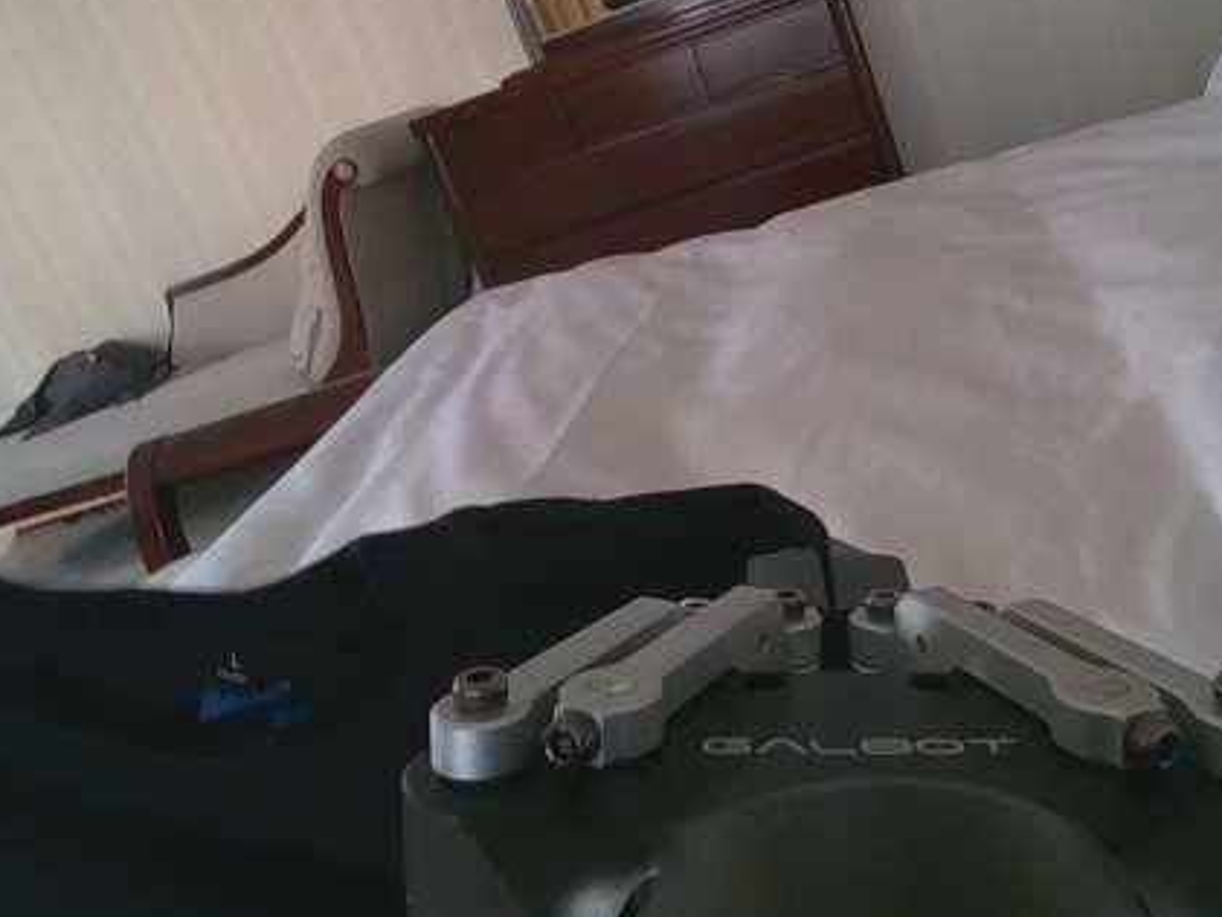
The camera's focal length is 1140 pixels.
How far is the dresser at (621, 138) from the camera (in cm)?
296.3
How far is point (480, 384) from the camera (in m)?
1.04
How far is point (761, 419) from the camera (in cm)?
74.2
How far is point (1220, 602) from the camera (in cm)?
42.3
